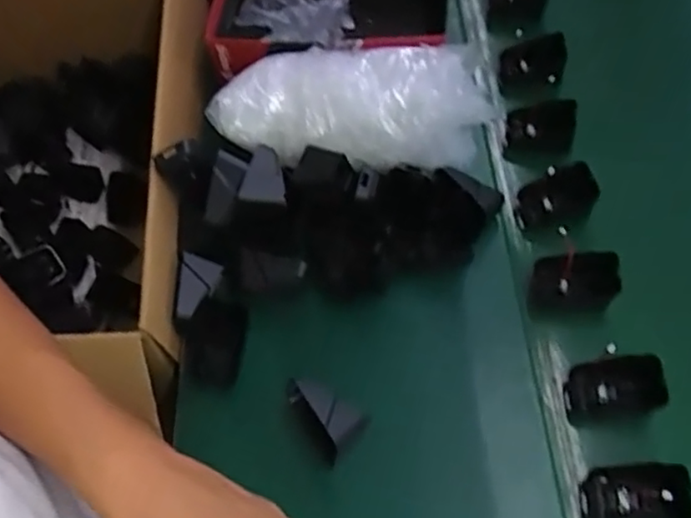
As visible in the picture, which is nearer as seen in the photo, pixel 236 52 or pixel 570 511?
pixel 570 511

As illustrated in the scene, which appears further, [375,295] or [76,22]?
[76,22]

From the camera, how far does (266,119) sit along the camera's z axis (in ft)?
1.901

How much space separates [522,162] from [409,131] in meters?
0.155

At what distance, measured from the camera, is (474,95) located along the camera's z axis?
584 mm

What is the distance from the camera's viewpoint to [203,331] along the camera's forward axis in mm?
560

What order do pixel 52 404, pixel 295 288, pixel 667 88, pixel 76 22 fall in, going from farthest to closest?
1. pixel 667 88
2. pixel 76 22
3. pixel 295 288
4. pixel 52 404

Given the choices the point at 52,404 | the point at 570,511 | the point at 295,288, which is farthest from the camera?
the point at 295,288

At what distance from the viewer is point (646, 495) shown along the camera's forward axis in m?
0.489

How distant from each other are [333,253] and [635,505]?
306mm

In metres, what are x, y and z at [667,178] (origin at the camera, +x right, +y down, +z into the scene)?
(0.666, -0.167, 1.370)

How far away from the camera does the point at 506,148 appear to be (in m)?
0.689

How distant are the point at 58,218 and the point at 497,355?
1.977 ft

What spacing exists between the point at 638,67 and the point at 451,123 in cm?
67.3

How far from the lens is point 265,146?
591mm

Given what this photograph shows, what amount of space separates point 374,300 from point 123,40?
1.760 ft

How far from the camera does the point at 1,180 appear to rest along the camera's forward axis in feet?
2.869

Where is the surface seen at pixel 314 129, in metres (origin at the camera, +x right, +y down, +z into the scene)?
(-0.028, -0.115, 0.589)

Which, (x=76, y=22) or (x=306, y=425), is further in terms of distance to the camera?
(x=76, y=22)

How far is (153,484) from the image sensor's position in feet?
0.890

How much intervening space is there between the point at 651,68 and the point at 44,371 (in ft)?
3.707

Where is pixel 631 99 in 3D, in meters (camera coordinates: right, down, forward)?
(0.510, -0.285, 1.179)

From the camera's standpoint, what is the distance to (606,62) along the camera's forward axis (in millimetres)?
1101
